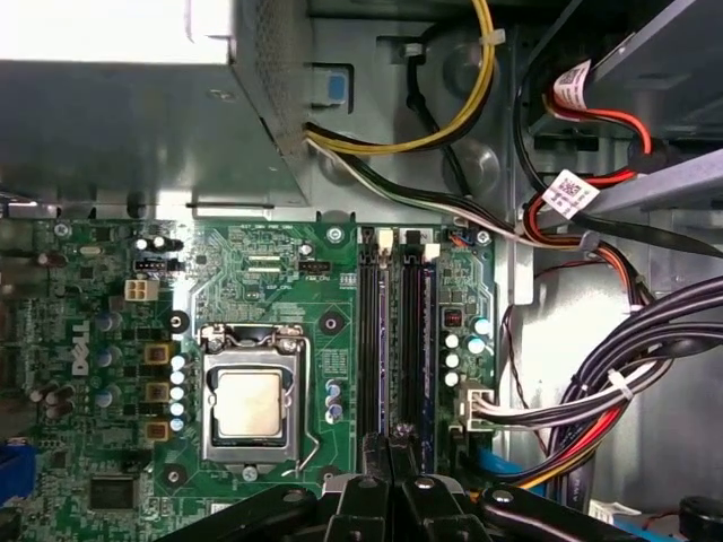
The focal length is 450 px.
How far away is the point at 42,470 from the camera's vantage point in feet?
0.70

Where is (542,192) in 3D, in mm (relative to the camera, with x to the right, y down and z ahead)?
(67, -31, 163)

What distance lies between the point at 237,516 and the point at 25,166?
13.9 centimetres

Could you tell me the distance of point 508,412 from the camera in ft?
0.60

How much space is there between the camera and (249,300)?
0.717 ft

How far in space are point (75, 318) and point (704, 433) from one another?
33.5 cm

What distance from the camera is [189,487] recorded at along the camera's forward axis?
0.709ft

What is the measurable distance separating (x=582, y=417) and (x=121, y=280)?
0.699 feet

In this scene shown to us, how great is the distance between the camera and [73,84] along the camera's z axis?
0.283ft

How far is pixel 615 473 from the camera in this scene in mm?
240

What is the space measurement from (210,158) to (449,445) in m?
0.16

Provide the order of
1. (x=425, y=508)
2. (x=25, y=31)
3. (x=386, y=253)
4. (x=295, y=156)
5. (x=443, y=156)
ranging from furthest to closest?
1. (x=443, y=156)
2. (x=386, y=253)
3. (x=295, y=156)
4. (x=425, y=508)
5. (x=25, y=31)

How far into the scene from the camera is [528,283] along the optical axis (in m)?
0.23

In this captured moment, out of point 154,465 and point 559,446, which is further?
point 154,465

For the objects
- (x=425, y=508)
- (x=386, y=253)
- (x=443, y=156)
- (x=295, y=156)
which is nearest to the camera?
(x=425, y=508)

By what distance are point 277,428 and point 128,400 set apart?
7.5 centimetres

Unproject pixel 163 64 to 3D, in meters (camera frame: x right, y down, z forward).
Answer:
(-0.035, -0.038, 0.078)

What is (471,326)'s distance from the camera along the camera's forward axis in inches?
8.46

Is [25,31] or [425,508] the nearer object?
[25,31]

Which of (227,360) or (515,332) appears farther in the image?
(515,332)

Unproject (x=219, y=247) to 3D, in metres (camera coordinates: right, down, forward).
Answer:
(-0.069, -0.014, 0.219)

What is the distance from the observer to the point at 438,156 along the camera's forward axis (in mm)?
232

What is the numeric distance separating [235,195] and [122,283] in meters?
0.07
